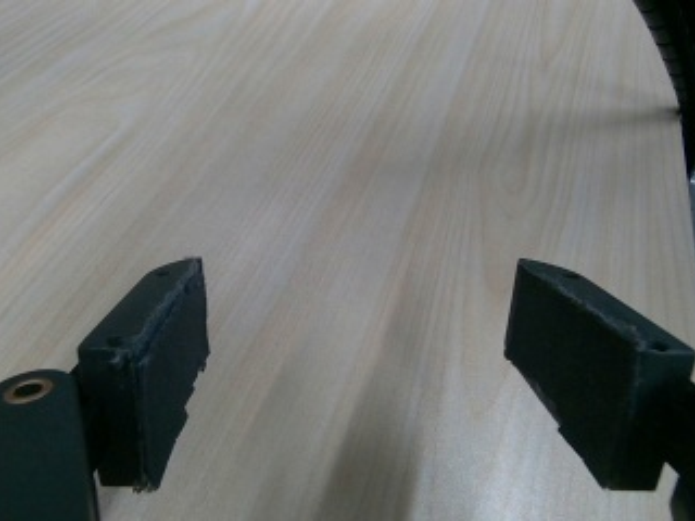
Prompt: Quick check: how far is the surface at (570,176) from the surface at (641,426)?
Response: 15.3 centimeters

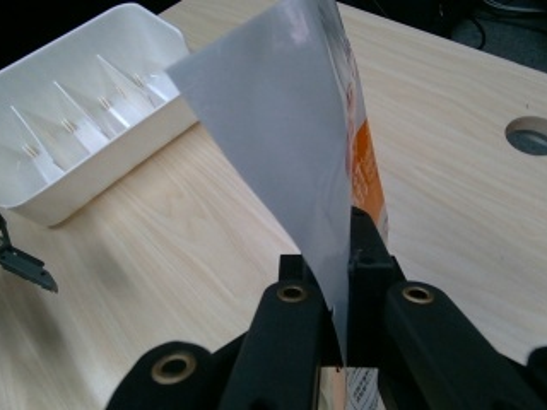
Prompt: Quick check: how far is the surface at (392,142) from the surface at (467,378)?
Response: 32.7 centimeters

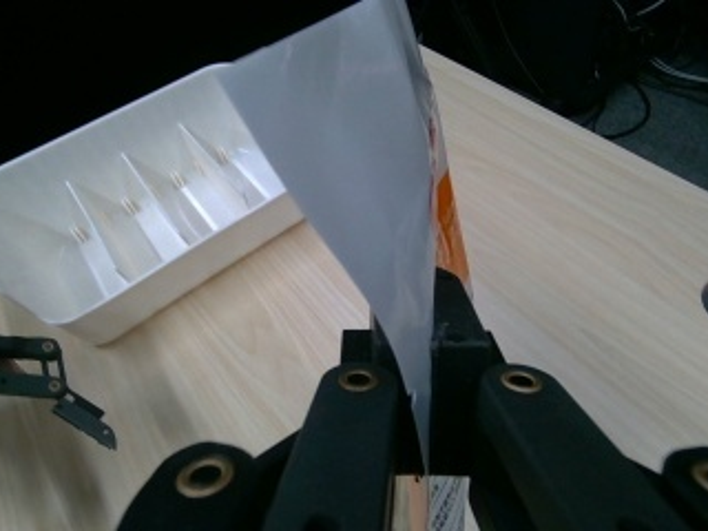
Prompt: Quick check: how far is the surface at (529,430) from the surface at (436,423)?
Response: 2.1 centimeters

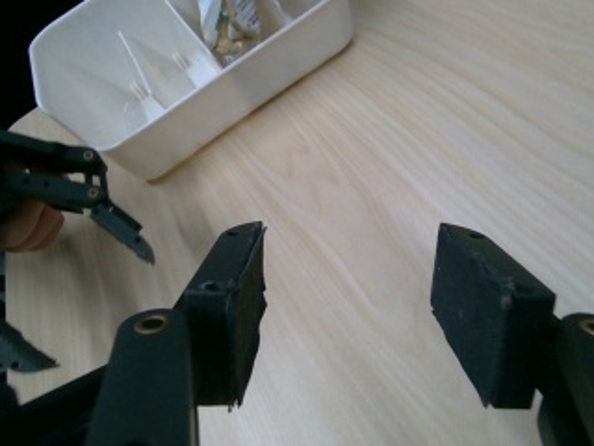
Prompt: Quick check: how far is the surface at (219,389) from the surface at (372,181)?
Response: 19.5 centimeters

